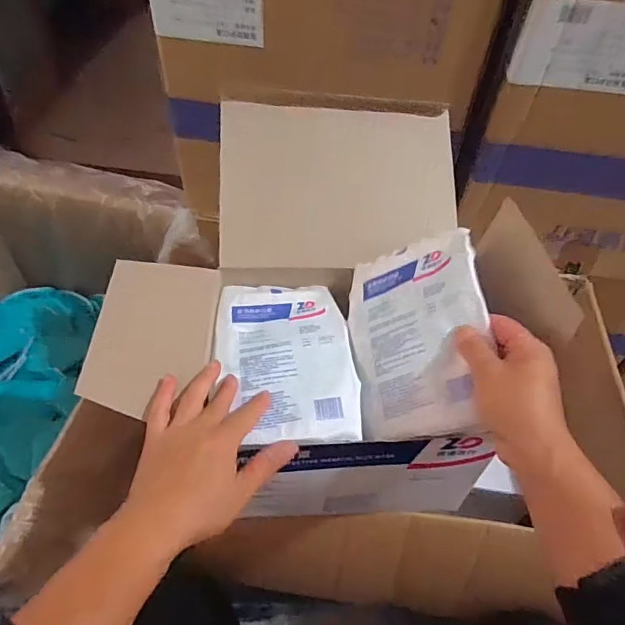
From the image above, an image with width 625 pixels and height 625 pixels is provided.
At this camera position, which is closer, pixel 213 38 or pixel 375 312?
pixel 375 312

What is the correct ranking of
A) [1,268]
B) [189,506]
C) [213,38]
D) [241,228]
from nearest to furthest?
1. [189,506]
2. [241,228]
3. [213,38]
4. [1,268]

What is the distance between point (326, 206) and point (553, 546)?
0.380 m

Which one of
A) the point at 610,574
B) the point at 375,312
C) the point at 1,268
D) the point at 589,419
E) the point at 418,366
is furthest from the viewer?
the point at 1,268

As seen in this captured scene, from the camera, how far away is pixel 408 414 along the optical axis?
41.0cm

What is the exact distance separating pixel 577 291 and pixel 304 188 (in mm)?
502

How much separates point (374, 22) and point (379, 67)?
49mm

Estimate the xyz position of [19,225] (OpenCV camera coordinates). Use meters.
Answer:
(-0.553, -0.165, 0.922)

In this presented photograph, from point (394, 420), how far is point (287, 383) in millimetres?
99

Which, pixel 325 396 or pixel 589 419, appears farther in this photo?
pixel 589 419

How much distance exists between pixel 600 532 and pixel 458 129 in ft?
1.651

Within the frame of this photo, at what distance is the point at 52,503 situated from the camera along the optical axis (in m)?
0.520

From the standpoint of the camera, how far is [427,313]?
420mm

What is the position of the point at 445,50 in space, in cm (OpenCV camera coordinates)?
(15.4, -30.4, 56.7)

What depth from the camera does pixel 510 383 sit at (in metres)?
0.343

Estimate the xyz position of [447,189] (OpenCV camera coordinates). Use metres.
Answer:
(0.150, -0.136, 0.541)

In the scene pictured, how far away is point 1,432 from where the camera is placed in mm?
718

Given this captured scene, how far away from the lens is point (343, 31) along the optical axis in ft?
1.853

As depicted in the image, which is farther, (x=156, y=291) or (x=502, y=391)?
(x=156, y=291)

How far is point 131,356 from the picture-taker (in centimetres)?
43.3

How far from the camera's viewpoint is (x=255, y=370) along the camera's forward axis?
0.448m

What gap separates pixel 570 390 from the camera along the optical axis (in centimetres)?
73.2

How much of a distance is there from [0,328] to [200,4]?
0.746 meters
